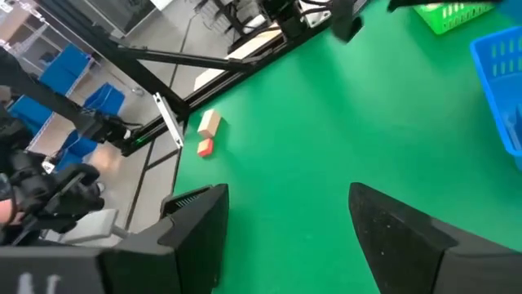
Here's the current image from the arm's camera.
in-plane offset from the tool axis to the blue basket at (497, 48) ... 24.2 cm to the right, 5.8 cm up.
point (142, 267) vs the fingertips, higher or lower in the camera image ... Lower.
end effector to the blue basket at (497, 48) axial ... 20.3 cm.
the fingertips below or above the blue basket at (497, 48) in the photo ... Below.
